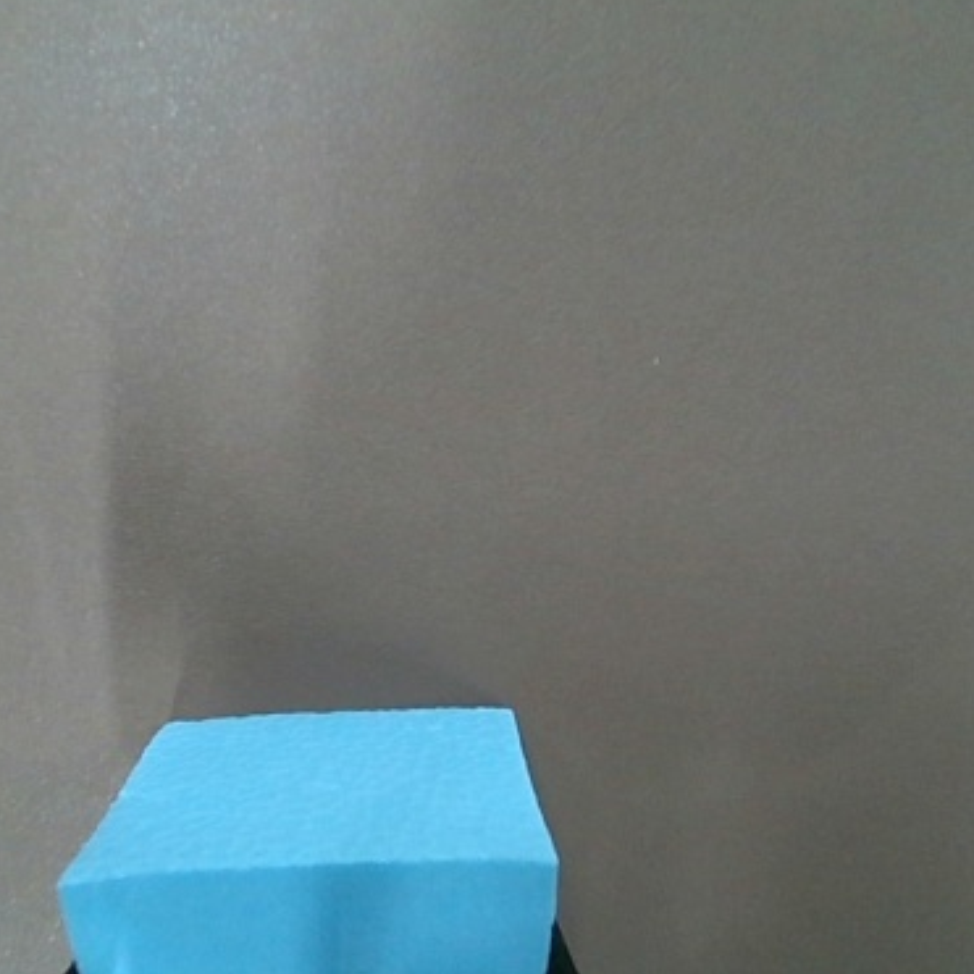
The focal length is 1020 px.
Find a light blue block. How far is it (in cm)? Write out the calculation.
Position in the image: (308, 899)
Edge pixels: (72, 947), (547, 947)
Apparent size = 547 - 72 = 475 px
Real size ≈ 5.7 cm
Depth = focal length · real size / apparent size = 1020 · 5.7 / 475 = 12.2 cm
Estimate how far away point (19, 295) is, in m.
0.165
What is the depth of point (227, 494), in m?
0.172
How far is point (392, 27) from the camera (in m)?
0.159
